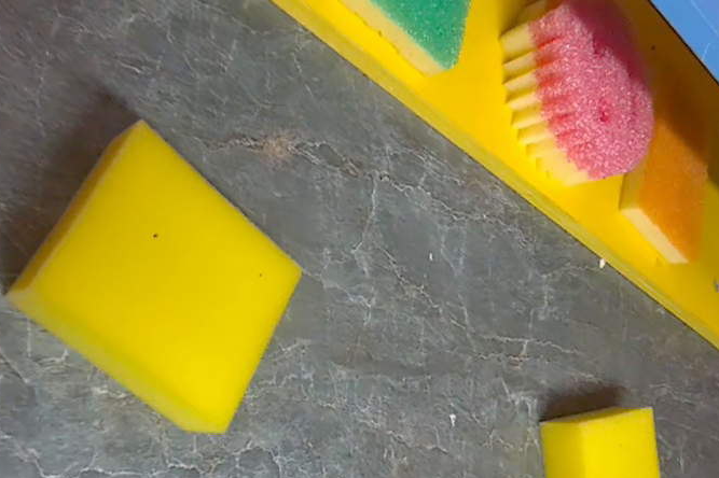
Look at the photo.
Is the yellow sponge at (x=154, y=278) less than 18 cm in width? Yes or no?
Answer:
yes
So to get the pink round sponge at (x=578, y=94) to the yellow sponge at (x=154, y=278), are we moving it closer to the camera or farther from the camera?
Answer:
closer
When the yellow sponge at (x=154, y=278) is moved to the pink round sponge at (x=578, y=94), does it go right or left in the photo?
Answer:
right
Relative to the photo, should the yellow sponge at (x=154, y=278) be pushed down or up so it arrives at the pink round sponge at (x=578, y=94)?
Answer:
up
